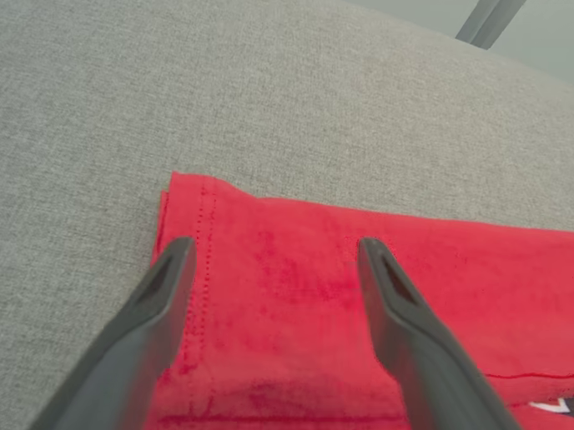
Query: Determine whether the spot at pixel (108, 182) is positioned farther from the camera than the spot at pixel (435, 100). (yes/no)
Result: No
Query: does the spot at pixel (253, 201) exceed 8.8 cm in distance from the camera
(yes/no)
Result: Yes
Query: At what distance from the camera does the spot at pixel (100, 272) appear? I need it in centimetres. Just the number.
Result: 14.7
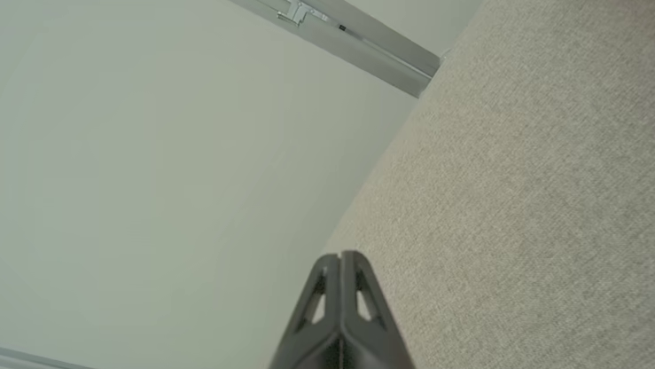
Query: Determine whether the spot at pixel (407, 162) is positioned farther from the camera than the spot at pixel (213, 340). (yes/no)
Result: No
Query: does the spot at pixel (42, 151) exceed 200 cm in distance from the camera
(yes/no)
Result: No
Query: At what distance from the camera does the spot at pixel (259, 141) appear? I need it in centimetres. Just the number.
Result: 79.2
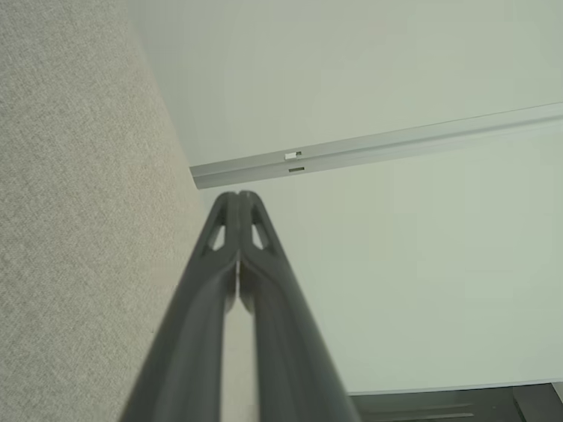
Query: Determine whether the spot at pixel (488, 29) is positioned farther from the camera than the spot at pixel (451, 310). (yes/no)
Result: No
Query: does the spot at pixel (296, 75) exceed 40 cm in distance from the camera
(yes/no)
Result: Yes
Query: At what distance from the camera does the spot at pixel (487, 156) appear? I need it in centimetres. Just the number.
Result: 82.4
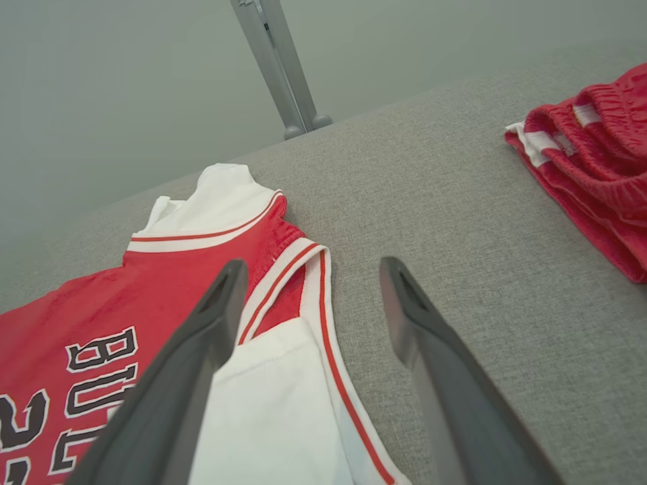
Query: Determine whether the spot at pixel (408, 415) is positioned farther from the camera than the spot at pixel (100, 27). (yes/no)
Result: No
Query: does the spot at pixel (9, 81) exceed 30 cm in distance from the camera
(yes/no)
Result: Yes
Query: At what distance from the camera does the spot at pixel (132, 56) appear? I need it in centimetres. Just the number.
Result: 57.2
